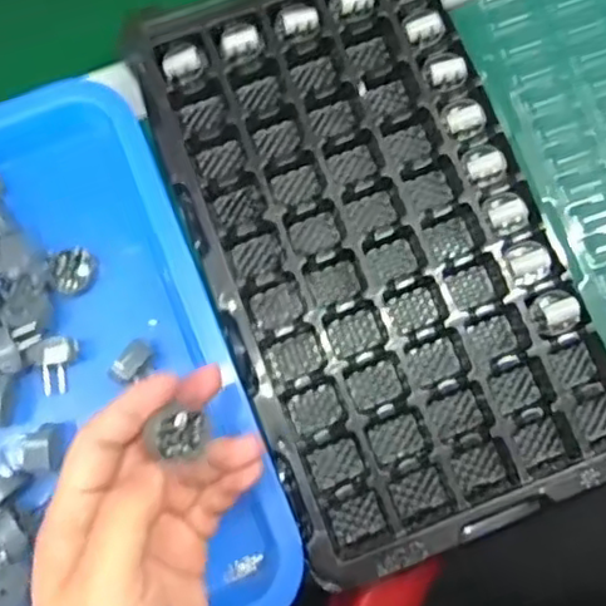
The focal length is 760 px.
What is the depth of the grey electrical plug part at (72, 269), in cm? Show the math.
Endpoints: (72, 247), (72, 296)
True span ≈ 2.9 cm
Span in the image = 296 − 247 = 49 px
Distance from the camera = focal length × true span ÷ span in the image = 760 × 2.9 ÷ 49 = 45.0 cm
